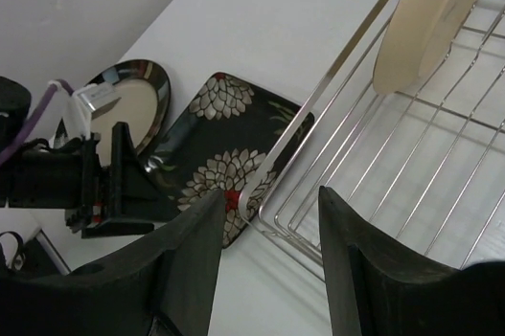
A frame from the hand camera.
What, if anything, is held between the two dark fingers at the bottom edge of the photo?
Nothing is held between the two dark fingers.

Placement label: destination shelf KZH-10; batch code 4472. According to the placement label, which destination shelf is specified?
The specified destination shelf is KZH-10.

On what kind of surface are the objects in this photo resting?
A plain white tabletop

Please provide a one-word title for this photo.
Dishware

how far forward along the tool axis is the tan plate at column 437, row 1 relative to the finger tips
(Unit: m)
0.175 meters

